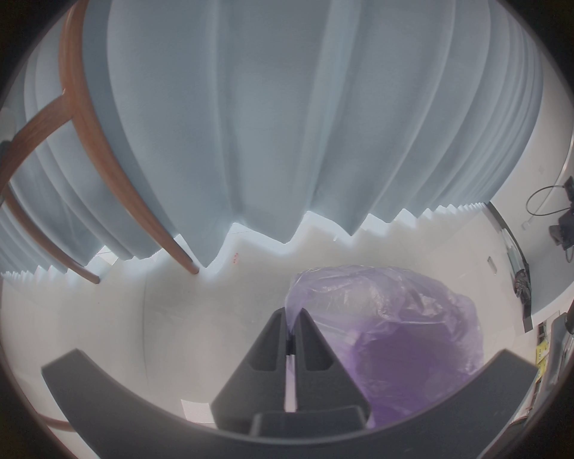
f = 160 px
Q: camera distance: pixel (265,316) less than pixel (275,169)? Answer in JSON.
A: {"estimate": false}
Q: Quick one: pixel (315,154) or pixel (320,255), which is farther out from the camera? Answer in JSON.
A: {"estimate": "pixel (320,255)"}
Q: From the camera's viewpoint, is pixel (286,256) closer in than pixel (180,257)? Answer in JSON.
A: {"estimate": false}
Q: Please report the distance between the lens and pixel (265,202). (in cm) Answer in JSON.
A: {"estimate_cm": 30.7}
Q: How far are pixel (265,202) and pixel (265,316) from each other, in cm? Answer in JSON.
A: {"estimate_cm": 24.3}
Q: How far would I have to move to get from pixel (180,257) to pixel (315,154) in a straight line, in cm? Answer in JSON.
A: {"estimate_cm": 31.2}
